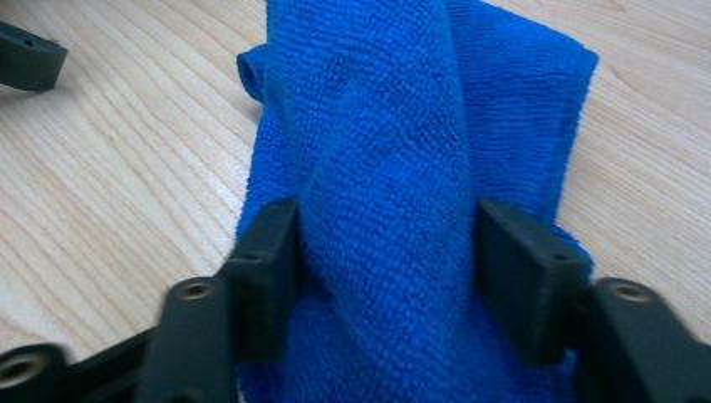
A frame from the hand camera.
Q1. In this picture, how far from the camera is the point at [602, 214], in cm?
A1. I'd estimate 12.3 centimeters.

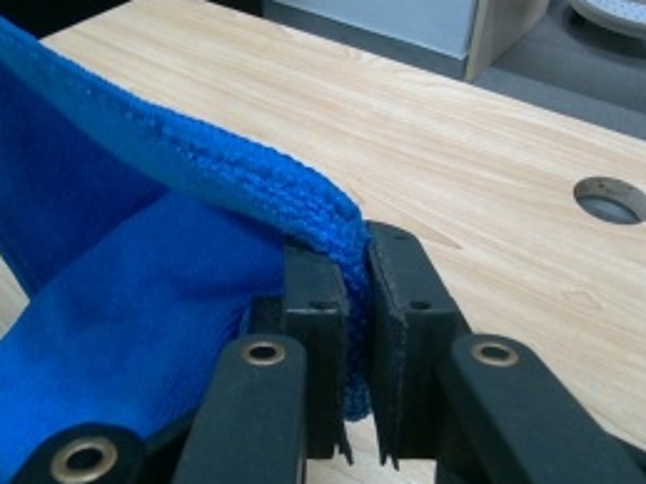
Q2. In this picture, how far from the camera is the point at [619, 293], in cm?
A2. I'd estimate 32.1 centimeters.

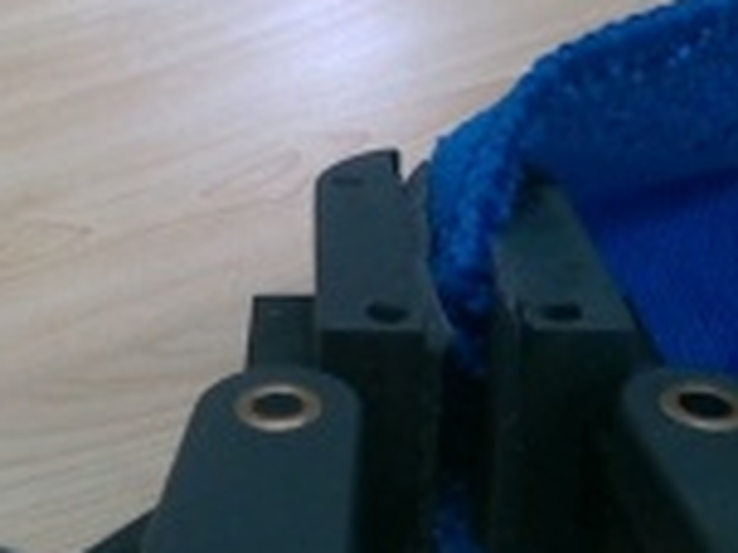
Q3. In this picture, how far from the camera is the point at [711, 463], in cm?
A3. I'd estimate 6.6 centimeters.

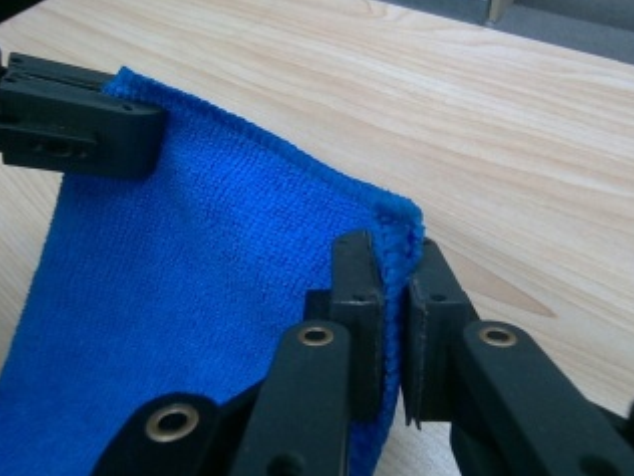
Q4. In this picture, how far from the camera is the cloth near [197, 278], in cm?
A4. I'd estimate 14.8 centimeters.

